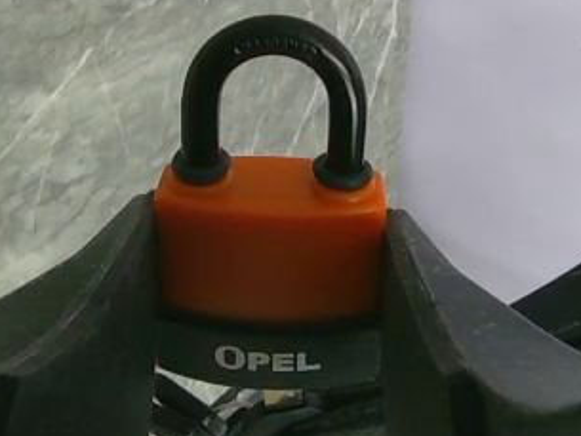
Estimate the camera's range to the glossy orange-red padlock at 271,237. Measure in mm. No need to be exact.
128mm
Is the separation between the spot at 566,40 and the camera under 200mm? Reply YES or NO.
NO
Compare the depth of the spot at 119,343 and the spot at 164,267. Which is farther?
the spot at 164,267
